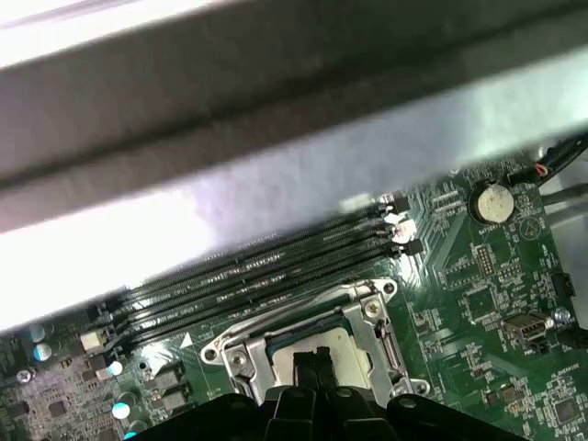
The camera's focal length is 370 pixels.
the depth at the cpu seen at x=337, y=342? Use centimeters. Approximately 17.5 centimeters.
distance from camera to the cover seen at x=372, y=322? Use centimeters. About 17.9 centimeters.
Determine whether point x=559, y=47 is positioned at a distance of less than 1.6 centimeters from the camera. No
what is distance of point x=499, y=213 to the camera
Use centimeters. That's 18.5 centimeters.
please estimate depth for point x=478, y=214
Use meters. It's roughly 0.186 meters from the lens.
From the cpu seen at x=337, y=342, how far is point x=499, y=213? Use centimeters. Around 10.5 centimeters, point to point.
